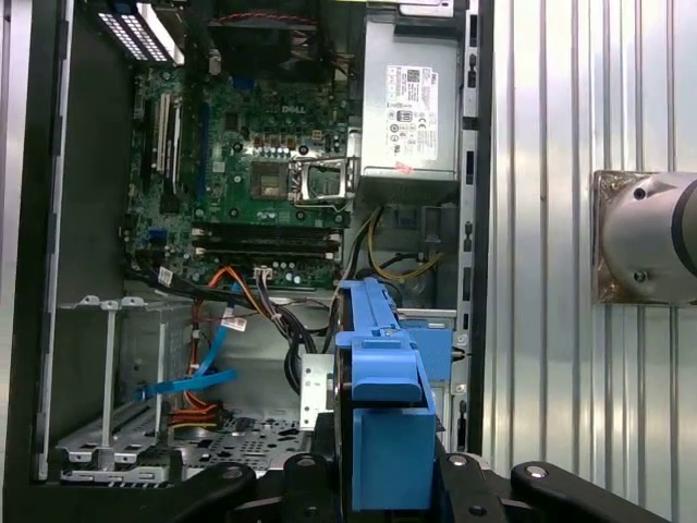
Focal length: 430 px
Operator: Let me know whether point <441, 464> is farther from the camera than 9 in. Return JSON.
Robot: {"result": false}
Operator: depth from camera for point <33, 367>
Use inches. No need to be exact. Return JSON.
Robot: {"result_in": 13}
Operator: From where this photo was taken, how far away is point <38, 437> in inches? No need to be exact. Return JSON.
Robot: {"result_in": 13}
